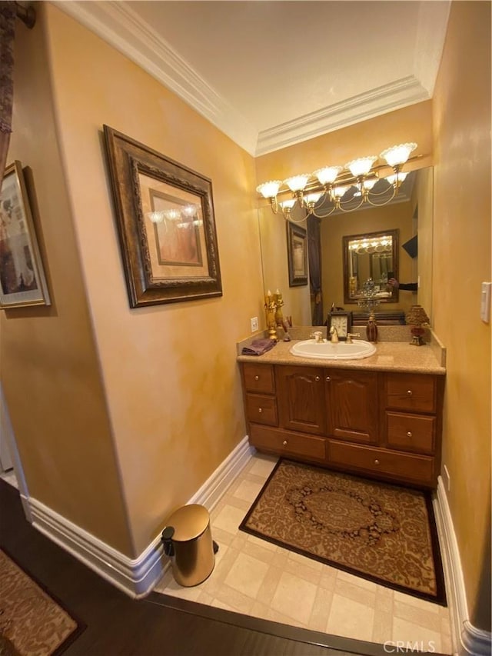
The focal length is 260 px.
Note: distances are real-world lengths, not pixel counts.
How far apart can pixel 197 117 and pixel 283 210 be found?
876 millimetres

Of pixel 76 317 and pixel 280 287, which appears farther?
pixel 280 287

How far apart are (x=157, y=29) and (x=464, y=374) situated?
1.99 m

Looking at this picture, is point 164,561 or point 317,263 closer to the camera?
point 164,561

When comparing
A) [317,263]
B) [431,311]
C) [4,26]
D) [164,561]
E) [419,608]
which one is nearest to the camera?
[4,26]

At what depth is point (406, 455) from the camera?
62.4 inches

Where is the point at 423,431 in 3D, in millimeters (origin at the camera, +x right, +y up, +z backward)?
(1028, -602, -1519)

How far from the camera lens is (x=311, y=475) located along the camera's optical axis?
1.87 metres

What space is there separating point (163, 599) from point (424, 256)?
242cm

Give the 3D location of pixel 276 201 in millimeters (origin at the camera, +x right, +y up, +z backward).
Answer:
(246, 1028, -2123)

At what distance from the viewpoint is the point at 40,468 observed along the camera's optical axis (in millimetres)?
1491

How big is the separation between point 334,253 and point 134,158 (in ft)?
5.12

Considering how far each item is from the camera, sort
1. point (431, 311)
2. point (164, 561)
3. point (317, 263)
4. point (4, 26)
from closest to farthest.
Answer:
point (4, 26) < point (164, 561) < point (431, 311) < point (317, 263)

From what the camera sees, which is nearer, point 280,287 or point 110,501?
point 110,501

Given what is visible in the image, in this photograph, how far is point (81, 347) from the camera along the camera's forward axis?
109 cm

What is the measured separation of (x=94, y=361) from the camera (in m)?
1.07

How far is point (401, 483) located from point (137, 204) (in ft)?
7.35

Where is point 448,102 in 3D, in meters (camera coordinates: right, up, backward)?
(0.95, 1.06, -1.23)

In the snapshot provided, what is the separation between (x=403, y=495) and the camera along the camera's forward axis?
1.63 m

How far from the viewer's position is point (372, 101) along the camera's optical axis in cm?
173

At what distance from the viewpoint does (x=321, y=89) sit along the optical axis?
5.34 feet

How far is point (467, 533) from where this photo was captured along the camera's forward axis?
1.00 m

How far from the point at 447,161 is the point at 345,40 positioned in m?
0.79
